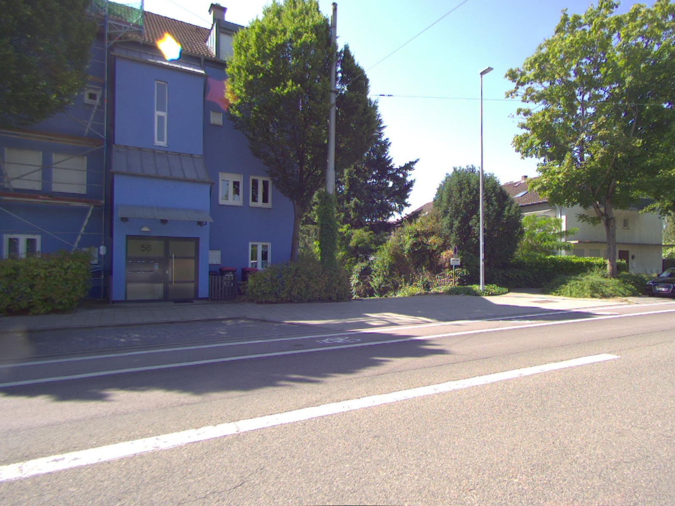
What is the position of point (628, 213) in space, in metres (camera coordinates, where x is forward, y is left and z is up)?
(35.72, -25.81, 3.31)

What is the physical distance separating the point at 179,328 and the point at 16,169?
30.6 feet

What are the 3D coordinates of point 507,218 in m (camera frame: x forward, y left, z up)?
(21.27, -8.88, 1.73)

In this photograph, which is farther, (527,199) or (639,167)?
(527,199)

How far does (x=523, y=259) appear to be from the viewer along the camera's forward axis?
24.0m

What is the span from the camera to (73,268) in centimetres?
1133

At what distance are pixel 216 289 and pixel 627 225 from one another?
36797 millimetres

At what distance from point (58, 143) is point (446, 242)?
59.1 feet

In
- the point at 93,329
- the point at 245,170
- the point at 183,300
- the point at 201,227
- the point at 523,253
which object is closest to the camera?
the point at 93,329

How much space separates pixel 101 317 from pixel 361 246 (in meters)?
23.3

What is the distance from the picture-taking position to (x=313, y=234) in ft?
117

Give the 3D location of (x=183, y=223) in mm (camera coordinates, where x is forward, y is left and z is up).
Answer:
(14107, 5126, 944)

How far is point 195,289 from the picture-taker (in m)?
14.4

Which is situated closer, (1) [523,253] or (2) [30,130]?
(2) [30,130]

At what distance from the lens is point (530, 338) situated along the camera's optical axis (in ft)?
24.8

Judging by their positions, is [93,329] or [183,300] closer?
[93,329]

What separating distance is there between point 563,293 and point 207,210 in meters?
15.8

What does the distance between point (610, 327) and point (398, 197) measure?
2593cm

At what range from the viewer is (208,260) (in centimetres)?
1446

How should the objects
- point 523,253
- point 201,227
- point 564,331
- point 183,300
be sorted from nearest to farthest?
1. point 564,331
2. point 183,300
3. point 201,227
4. point 523,253

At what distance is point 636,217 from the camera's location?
1419 inches

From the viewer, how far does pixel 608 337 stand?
7493mm

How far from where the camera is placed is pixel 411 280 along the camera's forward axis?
84.2 ft
